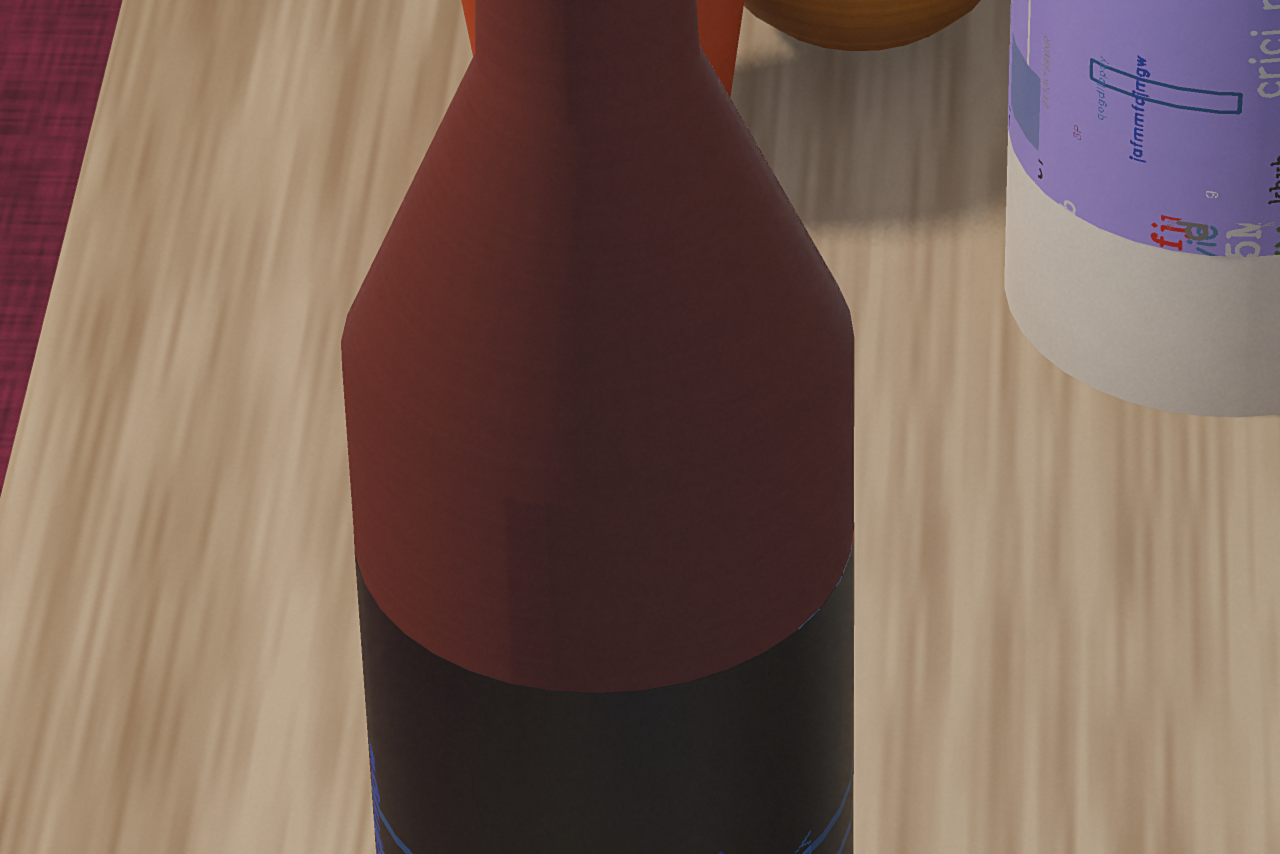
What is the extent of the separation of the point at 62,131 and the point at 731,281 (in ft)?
4.84

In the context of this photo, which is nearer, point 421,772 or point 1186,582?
point 421,772

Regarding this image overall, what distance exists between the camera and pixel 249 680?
104.0 cm

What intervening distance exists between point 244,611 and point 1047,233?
0.18 metres

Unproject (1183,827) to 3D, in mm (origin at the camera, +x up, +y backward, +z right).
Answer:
(-73, -1003, 99)

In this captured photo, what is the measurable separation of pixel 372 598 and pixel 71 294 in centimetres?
31.9

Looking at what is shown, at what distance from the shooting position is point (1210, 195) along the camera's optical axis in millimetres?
1061

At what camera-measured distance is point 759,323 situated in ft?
2.60

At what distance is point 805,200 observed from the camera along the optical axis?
115.3 cm

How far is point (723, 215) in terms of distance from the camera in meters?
0.79

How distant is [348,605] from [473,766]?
23.2cm

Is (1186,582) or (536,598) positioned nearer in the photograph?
(536,598)

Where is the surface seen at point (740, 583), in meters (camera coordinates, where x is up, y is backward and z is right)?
(-0.023, -0.805, 0.015)

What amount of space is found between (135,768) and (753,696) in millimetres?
231

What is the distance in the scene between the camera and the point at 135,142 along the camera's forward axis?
117.4cm

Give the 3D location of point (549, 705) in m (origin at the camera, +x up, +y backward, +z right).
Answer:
(-0.041, -0.813, -0.013)

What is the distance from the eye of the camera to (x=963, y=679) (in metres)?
1.04

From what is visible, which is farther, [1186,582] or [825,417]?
[1186,582]

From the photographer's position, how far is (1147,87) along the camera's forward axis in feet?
3.44

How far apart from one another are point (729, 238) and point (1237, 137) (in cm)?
28.5

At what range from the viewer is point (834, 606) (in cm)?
82.9
